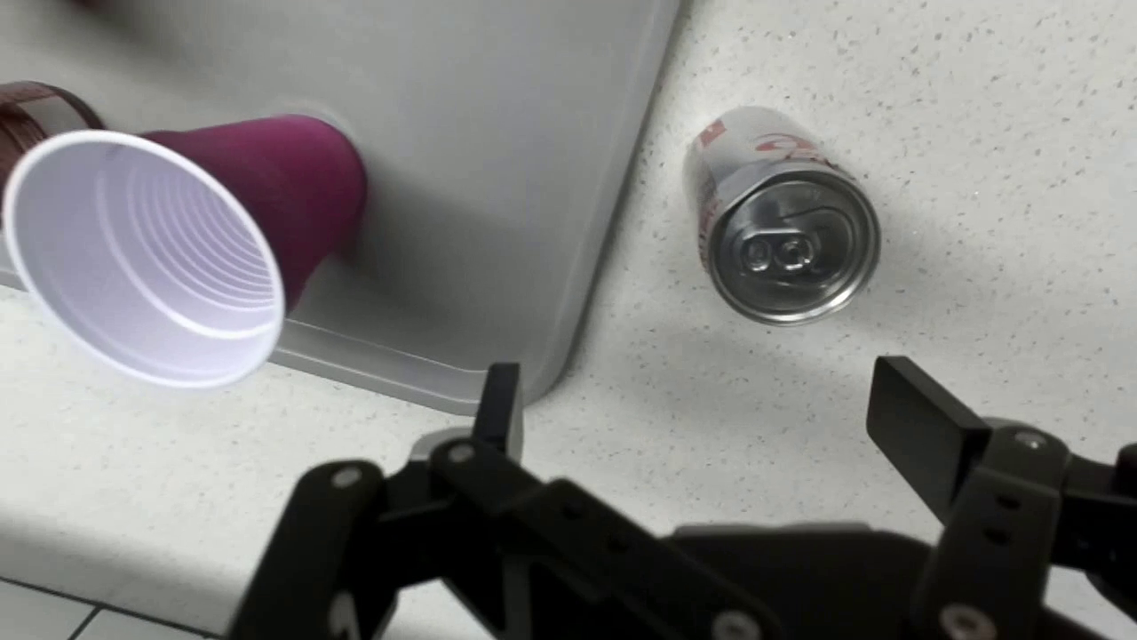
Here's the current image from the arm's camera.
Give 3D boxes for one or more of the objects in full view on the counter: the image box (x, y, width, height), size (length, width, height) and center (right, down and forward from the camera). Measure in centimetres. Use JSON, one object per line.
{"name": "silver soda can", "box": [684, 107, 196, 219], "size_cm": [5.2, 4.9, 11.2], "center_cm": [7.3, -4.9, 24.6]}

